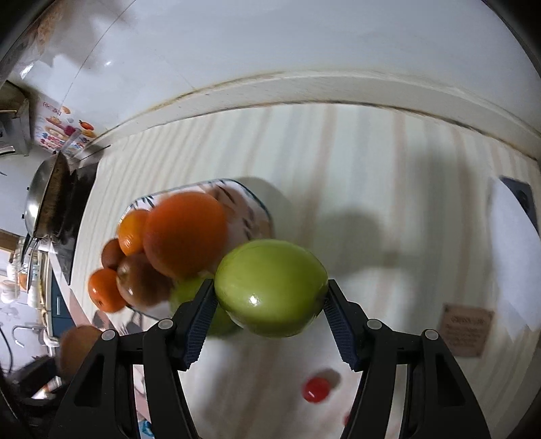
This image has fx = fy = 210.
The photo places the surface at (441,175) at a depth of 15cm.
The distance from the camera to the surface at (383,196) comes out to 17cm.
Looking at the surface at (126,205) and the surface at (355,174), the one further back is the surface at (126,205).
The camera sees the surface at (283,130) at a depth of 23cm.
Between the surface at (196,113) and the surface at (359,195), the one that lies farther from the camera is the surface at (196,113).
